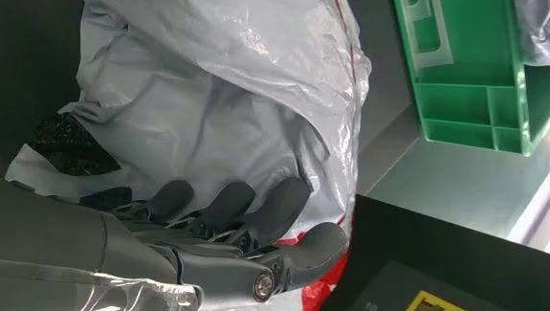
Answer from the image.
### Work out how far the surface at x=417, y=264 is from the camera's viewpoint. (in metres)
0.218 metres

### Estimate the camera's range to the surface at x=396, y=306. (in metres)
0.207 metres

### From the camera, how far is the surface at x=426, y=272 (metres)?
0.213 metres

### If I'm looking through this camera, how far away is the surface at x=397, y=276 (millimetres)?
218 millimetres

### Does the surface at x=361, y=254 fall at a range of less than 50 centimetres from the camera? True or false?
true

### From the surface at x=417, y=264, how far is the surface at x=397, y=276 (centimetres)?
1.2 centimetres

